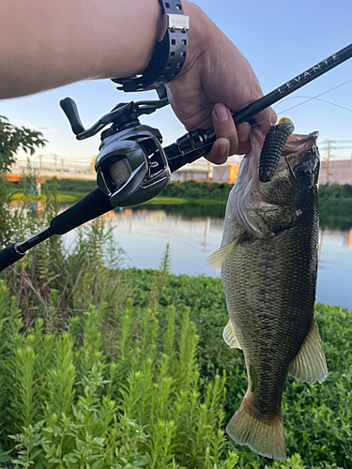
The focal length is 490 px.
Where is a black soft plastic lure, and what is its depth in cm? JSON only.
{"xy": [273, 148], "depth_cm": 43.3}
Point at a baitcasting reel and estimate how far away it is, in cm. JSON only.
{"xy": [126, 152], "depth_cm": 40.9}
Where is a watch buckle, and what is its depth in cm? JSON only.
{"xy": [174, 23], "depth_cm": 43.4}
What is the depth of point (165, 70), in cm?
46.0
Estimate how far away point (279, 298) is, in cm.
52.0
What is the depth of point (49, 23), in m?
0.36
